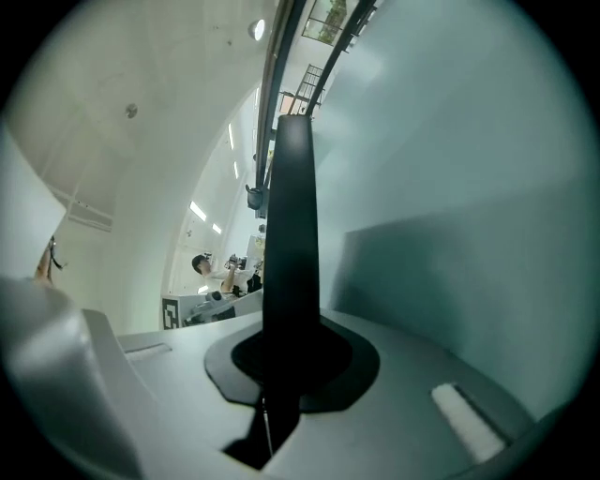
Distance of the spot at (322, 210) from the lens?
21.8 cm
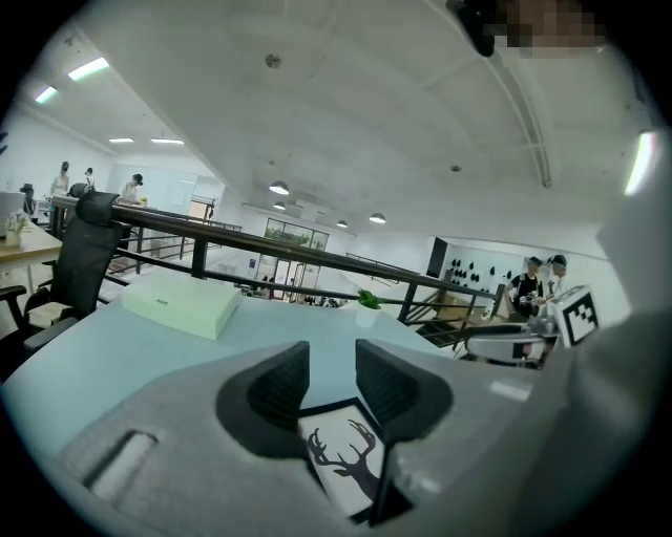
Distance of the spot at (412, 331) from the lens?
70.2 cm
